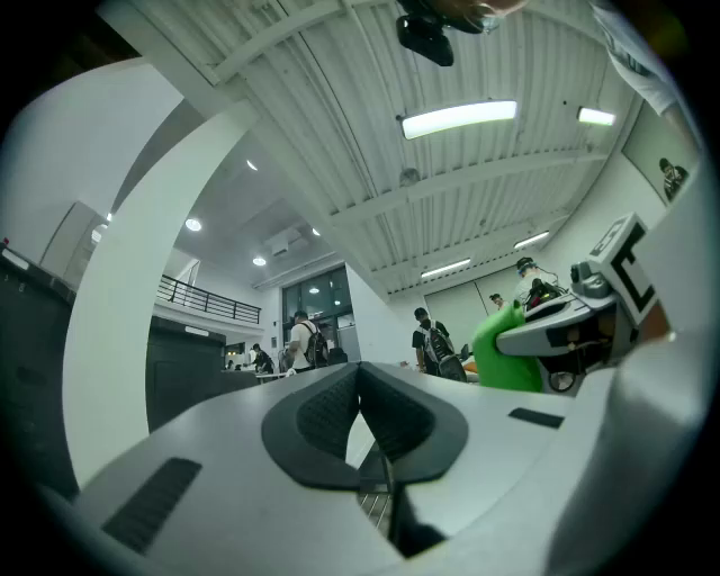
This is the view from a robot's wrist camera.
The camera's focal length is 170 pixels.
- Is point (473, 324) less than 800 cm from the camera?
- Yes.
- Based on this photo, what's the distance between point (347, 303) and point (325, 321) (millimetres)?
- It's about 1090 mm.
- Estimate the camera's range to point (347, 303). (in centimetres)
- It's 628.0 cm away.
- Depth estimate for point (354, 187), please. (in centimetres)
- It's 183.2 cm away.
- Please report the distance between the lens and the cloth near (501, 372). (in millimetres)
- It's roughly 134 mm from the lens.
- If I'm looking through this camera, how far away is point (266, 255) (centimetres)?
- The depth is 574.9 cm.
